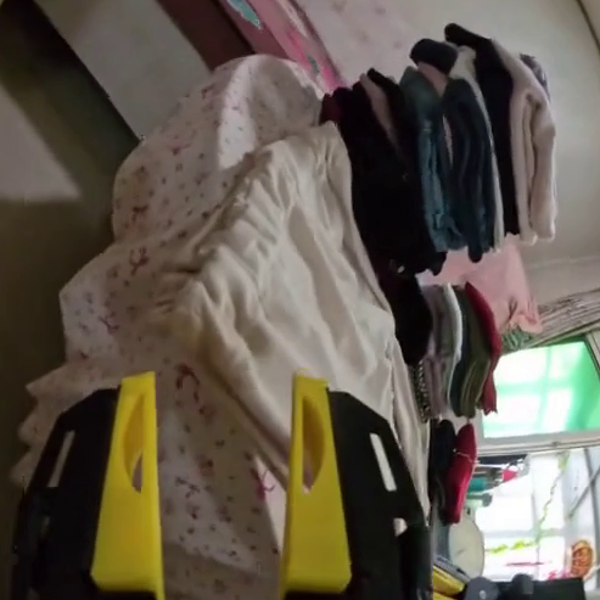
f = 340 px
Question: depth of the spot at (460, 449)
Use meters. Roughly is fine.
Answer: Approximately 1.25 meters.

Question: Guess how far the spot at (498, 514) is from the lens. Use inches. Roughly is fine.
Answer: I'd estimate 160 inches.

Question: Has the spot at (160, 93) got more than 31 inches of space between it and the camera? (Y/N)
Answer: Y

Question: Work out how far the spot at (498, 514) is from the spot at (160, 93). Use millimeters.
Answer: My estimate is 5919 millimeters.

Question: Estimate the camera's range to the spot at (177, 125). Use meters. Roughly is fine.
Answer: I'd estimate 0.39 meters.

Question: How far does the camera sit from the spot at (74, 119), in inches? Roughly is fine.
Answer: 44 inches from the camera.

